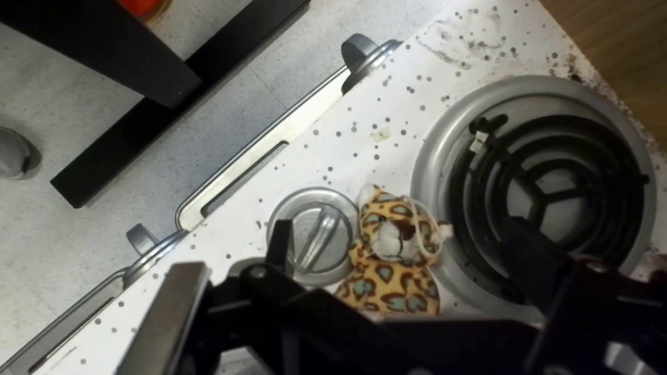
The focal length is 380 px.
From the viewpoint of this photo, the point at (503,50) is 21 cm away.
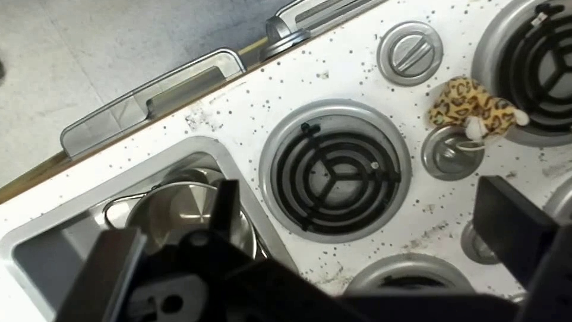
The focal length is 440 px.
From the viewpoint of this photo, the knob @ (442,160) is 38 cm away.
